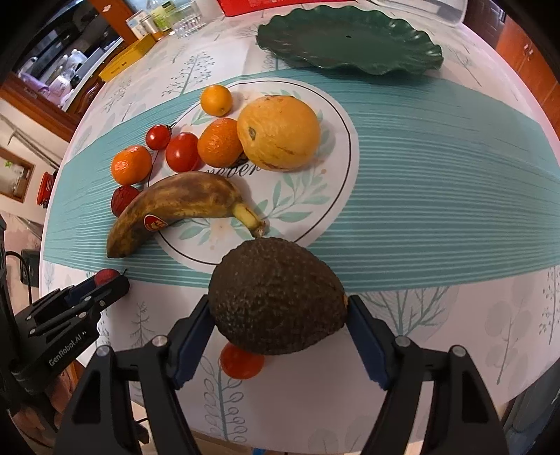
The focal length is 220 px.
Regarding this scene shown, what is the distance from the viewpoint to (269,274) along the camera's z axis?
0.085 m

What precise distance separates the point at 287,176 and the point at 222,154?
0.166 feet

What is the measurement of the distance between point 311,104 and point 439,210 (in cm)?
14.1

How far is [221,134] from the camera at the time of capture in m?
0.135

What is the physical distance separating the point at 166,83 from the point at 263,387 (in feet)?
1.309

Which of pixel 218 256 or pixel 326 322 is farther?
pixel 218 256

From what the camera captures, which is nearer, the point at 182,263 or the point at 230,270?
the point at 230,270

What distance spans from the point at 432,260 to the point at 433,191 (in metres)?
0.053

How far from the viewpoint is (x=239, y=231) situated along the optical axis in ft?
0.499

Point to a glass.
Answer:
(187, 23)

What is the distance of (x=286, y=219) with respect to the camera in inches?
5.79

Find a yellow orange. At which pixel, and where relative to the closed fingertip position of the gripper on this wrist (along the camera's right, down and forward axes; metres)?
[279,133], offset (-0.002, -0.098, -0.018)

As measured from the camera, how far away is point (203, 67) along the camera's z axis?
216 mm

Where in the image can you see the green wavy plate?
(350,38)

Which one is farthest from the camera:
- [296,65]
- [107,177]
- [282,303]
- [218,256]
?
[107,177]

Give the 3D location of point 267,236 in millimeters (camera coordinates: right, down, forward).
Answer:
(-9, -3, 147)

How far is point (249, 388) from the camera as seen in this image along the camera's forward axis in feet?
0.418

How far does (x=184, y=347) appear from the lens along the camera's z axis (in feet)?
0.229

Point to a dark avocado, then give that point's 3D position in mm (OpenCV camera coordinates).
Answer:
(278, 296), at (-1, 22, 83)

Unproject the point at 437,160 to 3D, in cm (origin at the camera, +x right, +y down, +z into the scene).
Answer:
(12.9, -6.6, 13.2)

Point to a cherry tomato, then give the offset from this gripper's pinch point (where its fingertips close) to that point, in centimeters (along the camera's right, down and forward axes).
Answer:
[242,362], offset (-2.4, 3.6, -1.8)

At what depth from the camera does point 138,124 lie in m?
0.217
